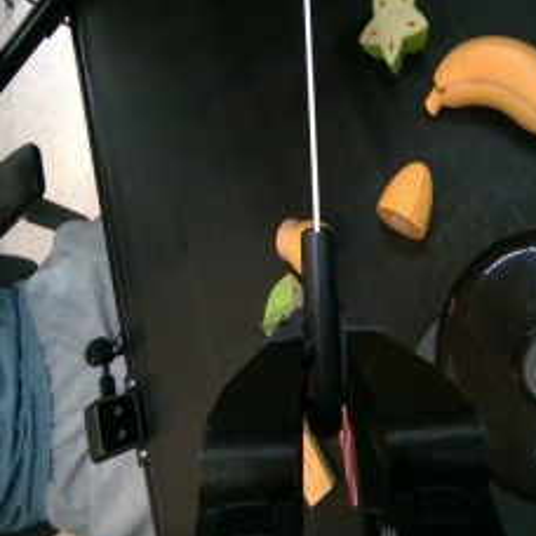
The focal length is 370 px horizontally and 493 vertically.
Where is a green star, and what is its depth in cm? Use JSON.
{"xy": [398, 27], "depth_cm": 26.8}
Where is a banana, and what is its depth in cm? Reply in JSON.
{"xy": [508, 76], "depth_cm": 23.6}
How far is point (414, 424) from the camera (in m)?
0.07
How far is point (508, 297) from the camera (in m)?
0.20
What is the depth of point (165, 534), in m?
0.37
